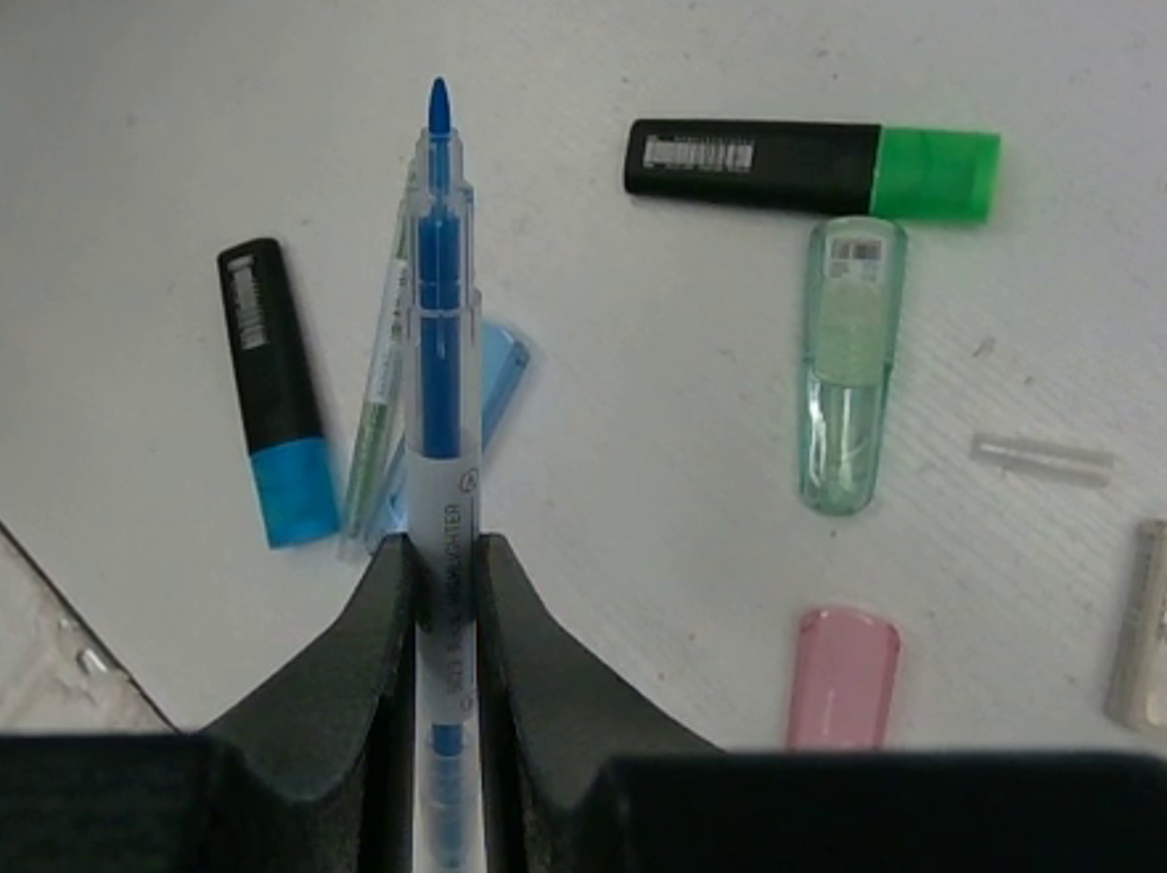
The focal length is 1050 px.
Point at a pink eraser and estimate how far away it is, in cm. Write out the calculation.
Pixel: (848, 646)
Endpoints: (794, 675), (893, 687)
Apparent size = sqrt((893 - 794)^2 + (687 - 675)^2) = 100 px
True size: about 2.7 cm
Depth = focal length * true size / apparent size = 1050 * 2.7 / 100 = 28.4 cm
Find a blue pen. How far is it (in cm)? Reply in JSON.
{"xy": [443, 334], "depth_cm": 12.5}
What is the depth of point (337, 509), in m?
0.347
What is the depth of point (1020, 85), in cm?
29.9
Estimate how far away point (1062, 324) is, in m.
0.290
